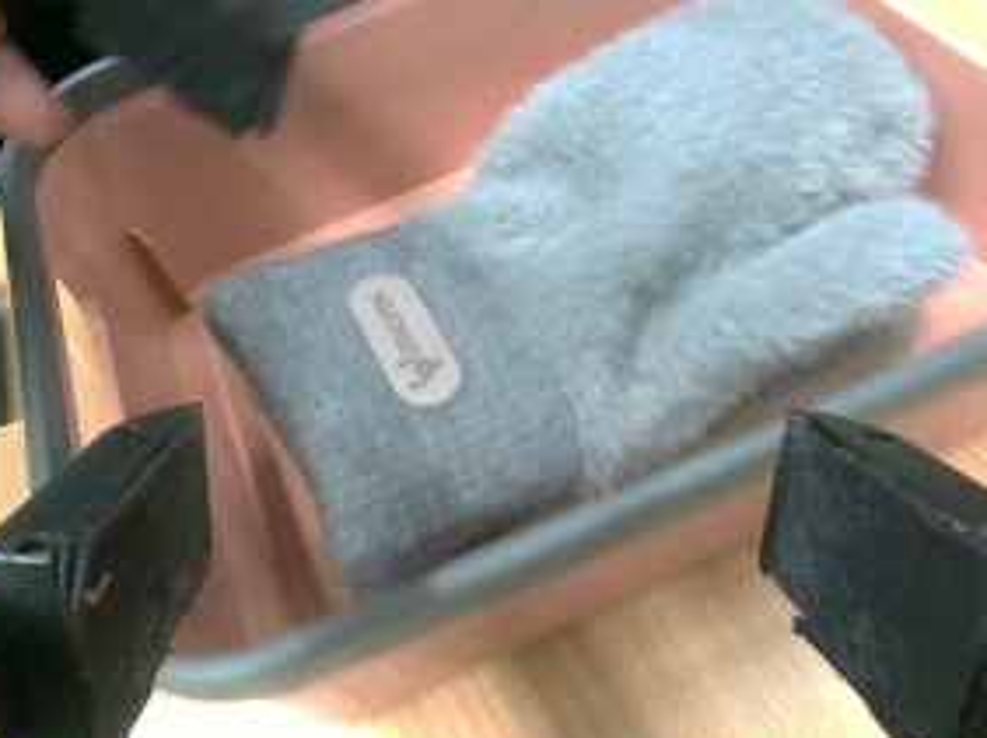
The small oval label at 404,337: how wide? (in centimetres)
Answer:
I'd put it at 1.7 cm.
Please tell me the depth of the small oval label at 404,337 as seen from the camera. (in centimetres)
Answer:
Around 17.4 cm.
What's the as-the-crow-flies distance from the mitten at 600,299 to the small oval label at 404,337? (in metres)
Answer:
About 0.049 m apart.
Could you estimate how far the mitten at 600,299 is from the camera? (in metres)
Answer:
Looks like 0.182 m.
